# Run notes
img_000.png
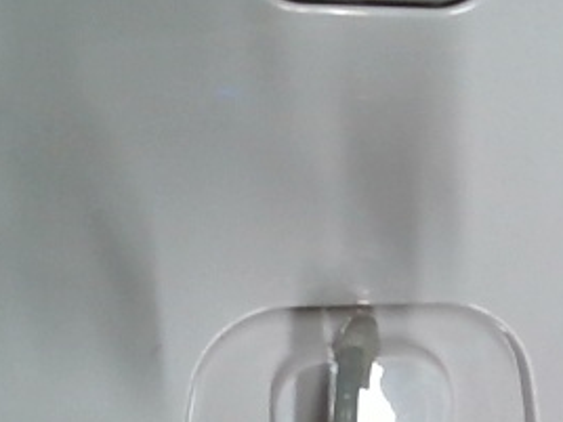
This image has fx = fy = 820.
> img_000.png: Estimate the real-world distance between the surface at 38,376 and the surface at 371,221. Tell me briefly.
92 mm or so.
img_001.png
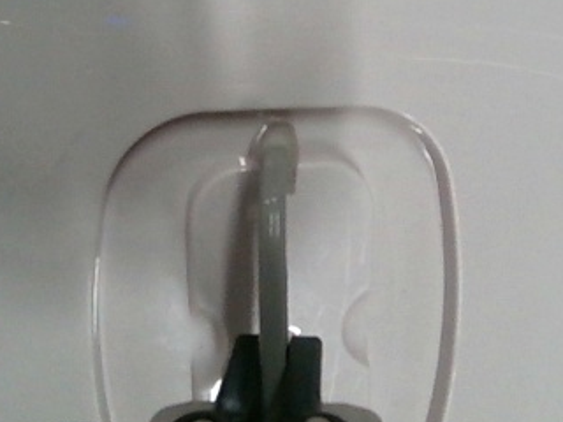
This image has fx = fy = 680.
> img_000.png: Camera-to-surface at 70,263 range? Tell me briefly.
Roughly 206 mm.
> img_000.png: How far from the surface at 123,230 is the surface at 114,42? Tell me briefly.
Roughly 44 mm in a straight line.
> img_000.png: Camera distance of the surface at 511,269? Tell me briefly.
Approximately 208 mm.
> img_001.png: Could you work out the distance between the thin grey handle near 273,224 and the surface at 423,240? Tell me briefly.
I'd say 47 mm.
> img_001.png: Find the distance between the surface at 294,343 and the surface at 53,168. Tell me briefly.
Just about 70 mm.
